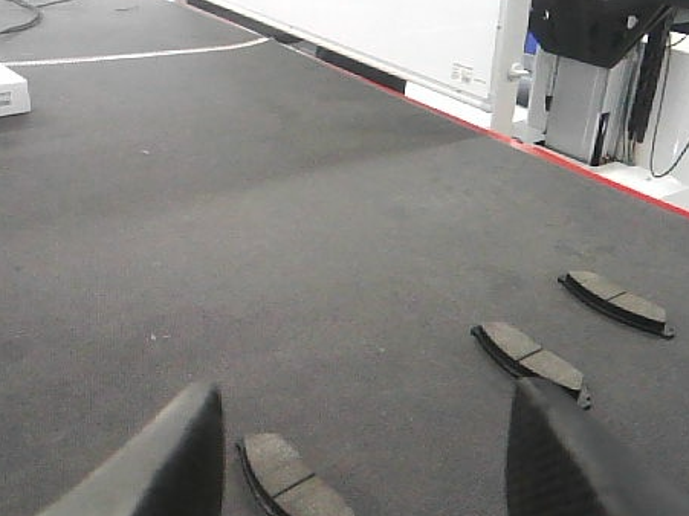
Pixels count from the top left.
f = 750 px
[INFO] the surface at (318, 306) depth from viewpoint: 0.652 metres
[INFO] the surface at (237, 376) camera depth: 0.562 metres
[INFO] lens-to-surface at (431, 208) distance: 0.846 metres
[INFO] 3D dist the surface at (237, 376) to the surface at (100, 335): 0.122 metres
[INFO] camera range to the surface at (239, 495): 0.459 metres
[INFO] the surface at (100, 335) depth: 0.600 metres
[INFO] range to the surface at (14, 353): 0.574 metres
